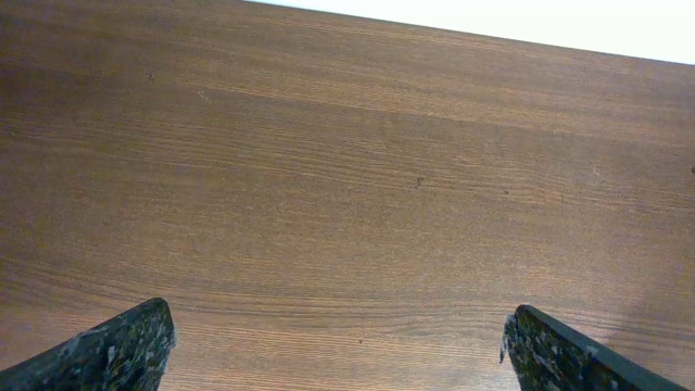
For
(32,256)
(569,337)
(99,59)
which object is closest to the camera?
(569,337)

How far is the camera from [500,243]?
432mm

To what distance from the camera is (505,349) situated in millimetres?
398

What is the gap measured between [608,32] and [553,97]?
11.9cm

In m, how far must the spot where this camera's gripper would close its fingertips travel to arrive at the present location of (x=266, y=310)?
0.313

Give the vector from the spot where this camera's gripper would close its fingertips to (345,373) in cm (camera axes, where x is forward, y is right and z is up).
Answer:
(27.9, -0.2, -15.4)

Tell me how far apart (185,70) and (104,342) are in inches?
17.96

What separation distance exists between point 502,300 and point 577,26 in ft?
1.301

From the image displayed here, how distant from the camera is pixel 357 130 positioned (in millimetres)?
453

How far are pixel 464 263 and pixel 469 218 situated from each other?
0.056m

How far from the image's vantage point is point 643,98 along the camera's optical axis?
519 mm

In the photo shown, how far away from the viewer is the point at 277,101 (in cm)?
45.2

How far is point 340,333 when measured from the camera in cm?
38.4

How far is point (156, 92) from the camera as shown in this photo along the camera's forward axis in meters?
0.437

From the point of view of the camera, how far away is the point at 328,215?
418 millimetres

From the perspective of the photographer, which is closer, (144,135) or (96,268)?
(96,268)

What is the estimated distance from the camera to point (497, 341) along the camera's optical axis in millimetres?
400

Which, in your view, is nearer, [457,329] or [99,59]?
[457,329]

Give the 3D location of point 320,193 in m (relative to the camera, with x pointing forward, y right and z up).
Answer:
(0.424, -0.033, 0.003)

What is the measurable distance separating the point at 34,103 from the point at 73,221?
158 millimetres

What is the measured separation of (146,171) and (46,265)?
0.139 metres

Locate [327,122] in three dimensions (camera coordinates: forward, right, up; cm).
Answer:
(45.2, -2.7, 9.5)

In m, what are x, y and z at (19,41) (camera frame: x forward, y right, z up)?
(0.435, -0.409, 0.192)

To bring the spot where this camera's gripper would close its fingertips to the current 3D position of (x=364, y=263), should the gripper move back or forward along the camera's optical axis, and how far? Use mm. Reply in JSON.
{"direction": "forward", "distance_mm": 312}

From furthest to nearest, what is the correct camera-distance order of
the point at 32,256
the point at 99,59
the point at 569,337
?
the point at 99,59, the point at 32,256, the point at 569,337

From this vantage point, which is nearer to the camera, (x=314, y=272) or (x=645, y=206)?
(x=314, y=272)

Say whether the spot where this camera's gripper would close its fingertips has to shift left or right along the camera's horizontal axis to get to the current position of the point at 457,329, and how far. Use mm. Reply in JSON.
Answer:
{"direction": "right", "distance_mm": 125}
